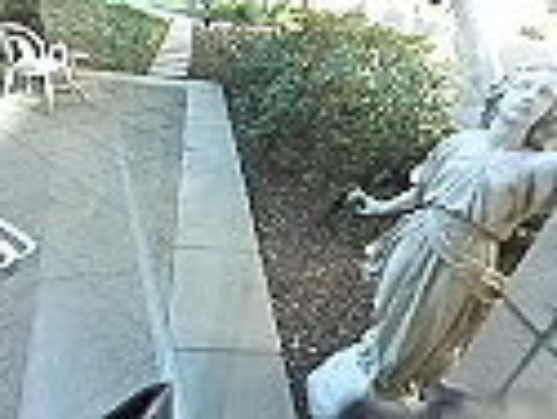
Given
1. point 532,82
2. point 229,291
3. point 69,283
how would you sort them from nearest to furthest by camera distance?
1. point 532,82
2. point 69,283
3. point 229,291

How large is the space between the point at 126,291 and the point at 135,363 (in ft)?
0.918

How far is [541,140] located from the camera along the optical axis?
966mm

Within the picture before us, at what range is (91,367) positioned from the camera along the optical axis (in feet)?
4.212

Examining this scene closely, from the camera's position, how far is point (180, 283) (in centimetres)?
178.1

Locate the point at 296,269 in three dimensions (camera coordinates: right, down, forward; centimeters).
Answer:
(9.6, 33.9, 228.0)

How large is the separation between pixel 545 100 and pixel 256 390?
4.219 ft

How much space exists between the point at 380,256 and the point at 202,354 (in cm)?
78.6

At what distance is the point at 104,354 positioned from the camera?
52.44 inches

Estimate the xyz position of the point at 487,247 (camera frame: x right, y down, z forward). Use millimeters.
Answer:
(505, 92, 1024)

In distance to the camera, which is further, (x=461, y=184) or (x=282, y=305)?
(x=282, y=305)

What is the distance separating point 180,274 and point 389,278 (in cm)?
102.8

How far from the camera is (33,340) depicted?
1246mm

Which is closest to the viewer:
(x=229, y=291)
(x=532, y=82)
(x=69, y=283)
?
(x=532, y=82)

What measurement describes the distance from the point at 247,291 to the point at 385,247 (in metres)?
0.897

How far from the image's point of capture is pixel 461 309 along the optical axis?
3.603 feet

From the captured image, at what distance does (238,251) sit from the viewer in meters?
2.186

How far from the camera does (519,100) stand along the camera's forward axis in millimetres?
947

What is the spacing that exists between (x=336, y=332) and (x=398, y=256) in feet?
3.137

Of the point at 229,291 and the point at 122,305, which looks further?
the point at 229,291

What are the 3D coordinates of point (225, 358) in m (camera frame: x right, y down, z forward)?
(-0.212, 0.589, 1.570)

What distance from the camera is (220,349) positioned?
1.592 meters

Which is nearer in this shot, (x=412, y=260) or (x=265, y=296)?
(x=412, y=260)
